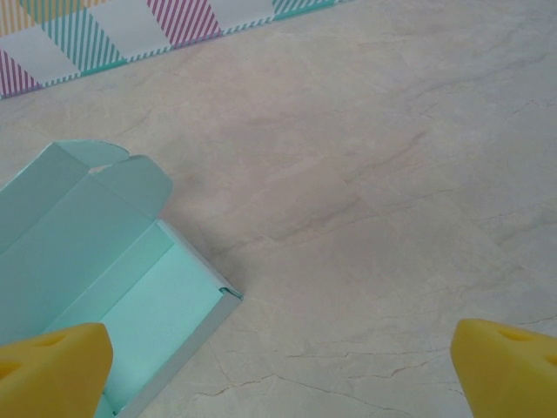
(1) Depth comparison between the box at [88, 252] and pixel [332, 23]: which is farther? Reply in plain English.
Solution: From the camera's viewpoint, the farther of the box at [88, 252] and pixel [332, 23] is pixel [332, 23].
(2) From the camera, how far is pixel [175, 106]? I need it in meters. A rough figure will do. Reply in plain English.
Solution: In camera coordinates, pixel [175, 106] has a depth of 0.46 meters.
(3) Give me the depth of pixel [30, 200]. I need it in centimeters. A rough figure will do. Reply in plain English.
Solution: Pixel [30, 200] sits 20 centimeters from the camera.
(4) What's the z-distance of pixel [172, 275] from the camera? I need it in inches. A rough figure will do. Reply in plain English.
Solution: Relative to the camera, pixel [172, 275] sits at a depth of 13 inches.
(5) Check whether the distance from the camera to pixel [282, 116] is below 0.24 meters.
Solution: no
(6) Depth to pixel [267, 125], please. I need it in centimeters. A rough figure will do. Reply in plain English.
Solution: From the lens, pixel [267, 125] is about 40 centimeters away.
